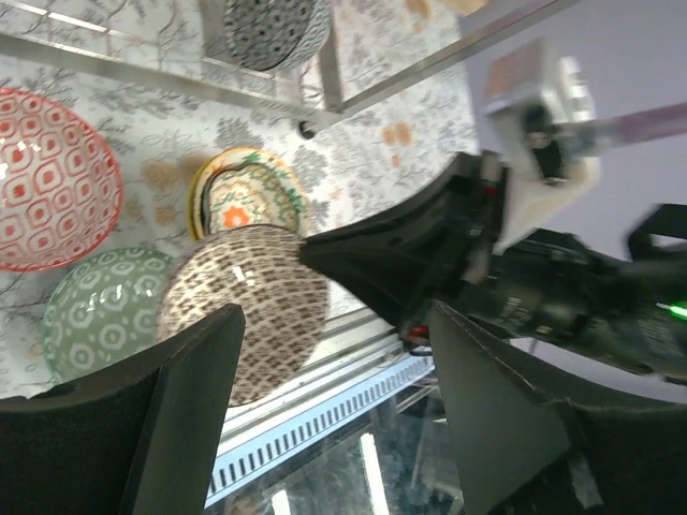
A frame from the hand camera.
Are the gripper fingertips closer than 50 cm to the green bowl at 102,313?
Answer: Yes
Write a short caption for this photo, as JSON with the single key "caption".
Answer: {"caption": "A robot arm reaches for patterned dishes on a floral tablecloth beside a metal rack"}
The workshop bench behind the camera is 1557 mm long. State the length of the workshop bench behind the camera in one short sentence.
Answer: The workshop bench is 1557 mm long.
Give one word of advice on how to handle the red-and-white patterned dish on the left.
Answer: Gently
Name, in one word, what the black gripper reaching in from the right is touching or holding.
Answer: Bowl
